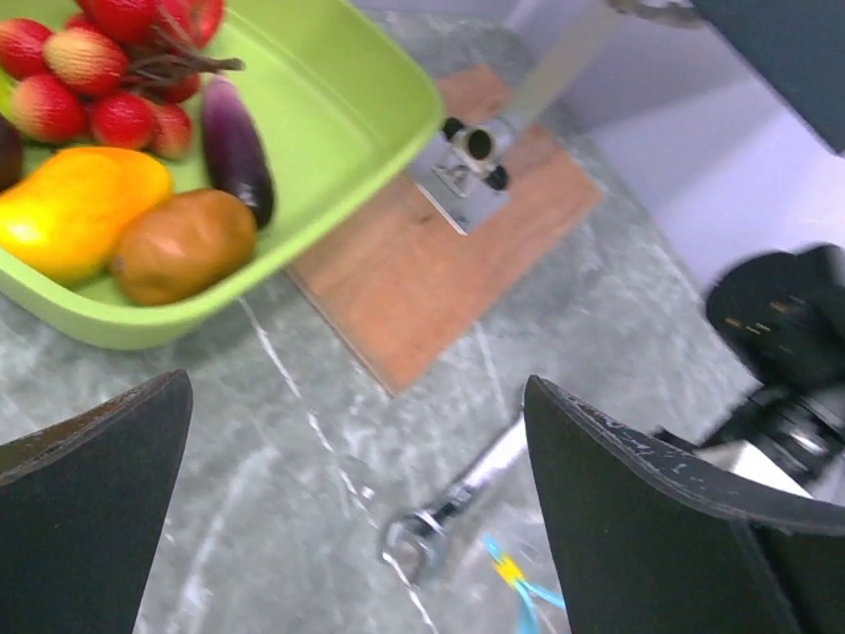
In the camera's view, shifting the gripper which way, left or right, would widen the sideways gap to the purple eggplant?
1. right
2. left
1
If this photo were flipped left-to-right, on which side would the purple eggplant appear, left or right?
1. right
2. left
1
